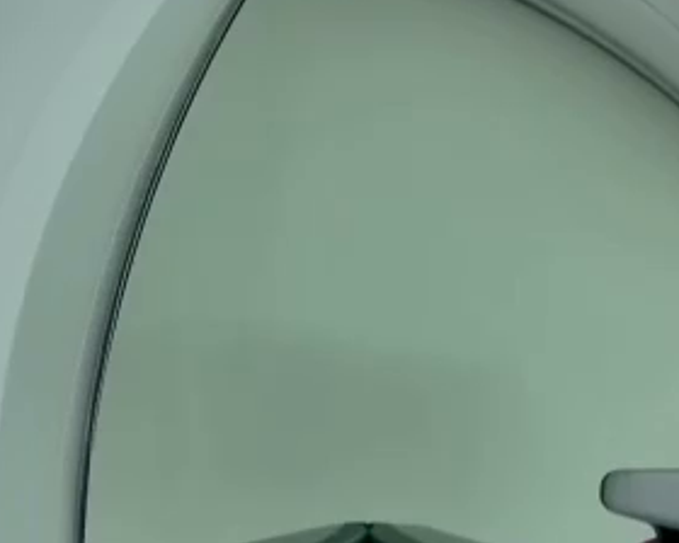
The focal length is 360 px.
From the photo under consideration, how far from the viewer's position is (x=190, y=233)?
59.2 centimetres

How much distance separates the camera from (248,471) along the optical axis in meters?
0.486

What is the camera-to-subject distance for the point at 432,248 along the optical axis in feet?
2.169

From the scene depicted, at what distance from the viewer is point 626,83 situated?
1.023 meters

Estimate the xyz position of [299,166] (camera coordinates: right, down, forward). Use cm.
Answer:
(-7.2, -19.0, 66.7)

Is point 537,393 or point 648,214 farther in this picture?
point 648,214

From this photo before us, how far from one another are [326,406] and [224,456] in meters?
0.174

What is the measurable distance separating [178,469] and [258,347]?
8.72 inches

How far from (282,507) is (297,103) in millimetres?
722

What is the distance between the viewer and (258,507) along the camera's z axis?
47.0 centimetres

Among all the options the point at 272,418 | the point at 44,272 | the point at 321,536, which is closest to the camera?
the point at 321,536

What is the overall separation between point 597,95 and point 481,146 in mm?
565

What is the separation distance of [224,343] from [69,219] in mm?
273

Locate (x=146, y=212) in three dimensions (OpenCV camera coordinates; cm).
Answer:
(-31.9, -10.7, 59.0)

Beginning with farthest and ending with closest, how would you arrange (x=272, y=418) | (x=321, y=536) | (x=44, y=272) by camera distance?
(x=272, y=418) > (x=44, y=272) > (x=321, y=536)

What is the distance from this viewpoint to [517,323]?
64.4 centimetres

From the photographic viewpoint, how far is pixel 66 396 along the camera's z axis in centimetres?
41.4

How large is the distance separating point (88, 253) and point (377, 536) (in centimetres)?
52.3

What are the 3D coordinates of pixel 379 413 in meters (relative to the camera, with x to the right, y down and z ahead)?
(0.062, 0.224, 0.546)

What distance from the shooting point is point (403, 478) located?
51.7cm

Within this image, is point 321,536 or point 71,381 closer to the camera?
point 321,536

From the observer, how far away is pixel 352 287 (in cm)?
60.9

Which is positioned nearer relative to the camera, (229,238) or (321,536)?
(321,536)
